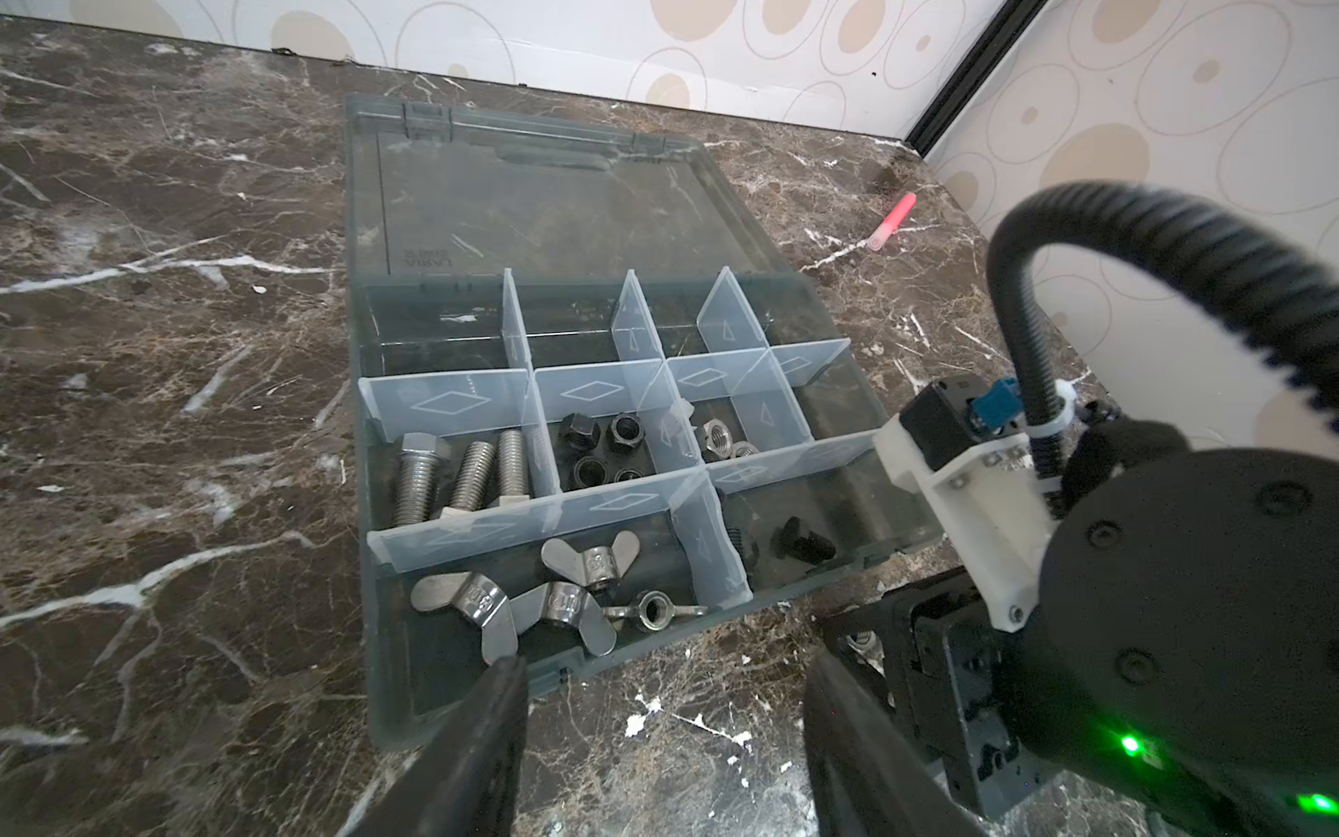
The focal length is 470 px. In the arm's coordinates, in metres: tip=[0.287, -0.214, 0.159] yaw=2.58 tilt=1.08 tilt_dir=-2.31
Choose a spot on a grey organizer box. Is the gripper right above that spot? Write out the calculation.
Grey organizer box: pixel (427, 681)
Going straight down, the gripper lands at: (553, 722)
Offset right in the picture ~ -0.056 m
Offset up in the picture ~ 0.014 m
Picture right, in the arm's axes = (cos(yaw), sin(yaw)) = (cos(2.58), sin(2.58)) = (-0.846, 0.533)
Picture up, in the arm's axes = (-sin(yaw), cos(yaw)) = (-0.533, -0.846)
Move = offset right * picture right + offset up * picture up = -0.056 * (-0.846, 0.533) + 0.014 * (-0.533, -0.846) = (0.040, -0.042) m
New position = tip + move = (0.287, -0.214) + (0.040, -0.042) = (0.327, -0.256) m
Distance to move = sqrt(0.040**2 + (-0.042)**2) = 0.058 m
Lined up (within 0.02 m)? 0.058 >= 0.02, so no
